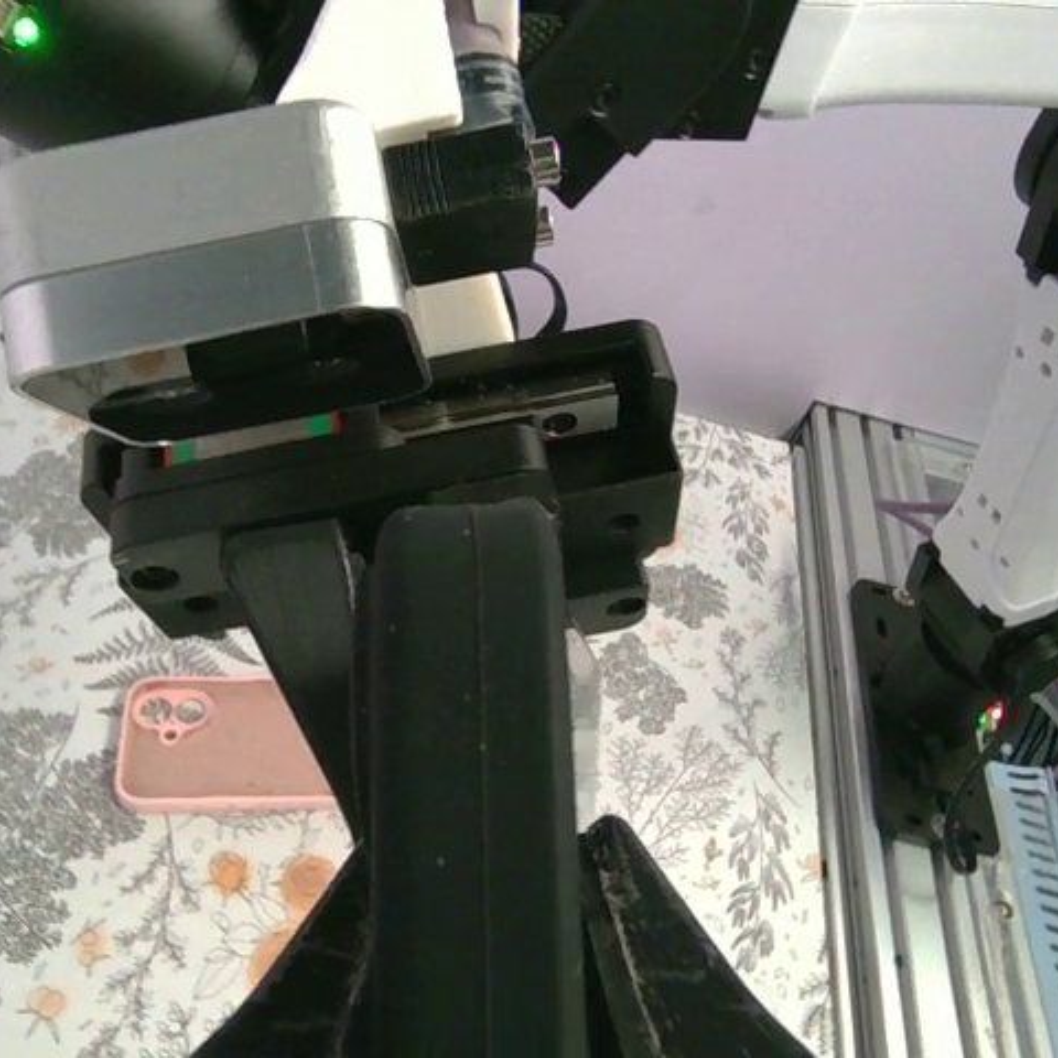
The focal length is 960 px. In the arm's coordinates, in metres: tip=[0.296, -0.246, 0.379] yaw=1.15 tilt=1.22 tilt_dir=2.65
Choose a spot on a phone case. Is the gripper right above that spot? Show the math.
Phone case: pixel (214, 754)
Going straight down, the gripper lands at: (493, 871)
Offset right in the image: about -0.081 m
Offset up in the image: about 0.225 m
Image right, in the arm's axes = (cos(yaw), sin(yaw)) = (cos(1.15), sin(1.15)) = (0.408, 0.913)
Image up, in the arm's axes = (-sin(yaw), cos(yaw)) = (-0.913, 0.408)
Move = offset right * image right + offset up * image up = -0.081 * (0.408, 0.913) + 0.225 * (-0.913, 0.408) = (-0.238, 0.018) m
Goal = tip + move = (0.296, -0.246) + (-0.238, 0.018) = (0.058, -0.228) m
Length of the move = sqrt((-0.238)^2 + 0.018^2) = 0.239 m
Lined up (within 0.02 m)? 0.239 >= 0.02, so no
